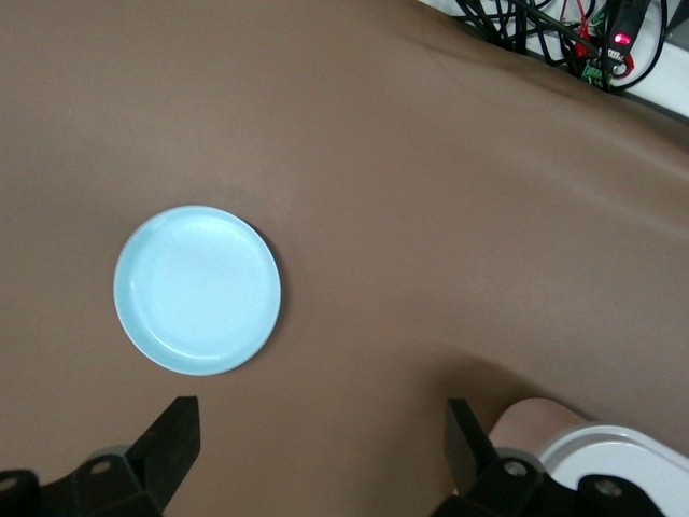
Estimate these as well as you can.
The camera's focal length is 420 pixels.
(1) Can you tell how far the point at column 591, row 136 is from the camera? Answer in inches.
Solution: Roughly 17.7 in
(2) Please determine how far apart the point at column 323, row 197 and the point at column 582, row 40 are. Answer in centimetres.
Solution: Roughly 31.2 cm
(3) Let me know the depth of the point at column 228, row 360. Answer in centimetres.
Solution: Roughly 46.3 cm
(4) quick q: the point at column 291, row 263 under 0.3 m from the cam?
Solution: No
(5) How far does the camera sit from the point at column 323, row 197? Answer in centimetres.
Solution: Roughly 46.4 cm
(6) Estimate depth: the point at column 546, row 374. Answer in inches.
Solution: Roughly 18.4 in
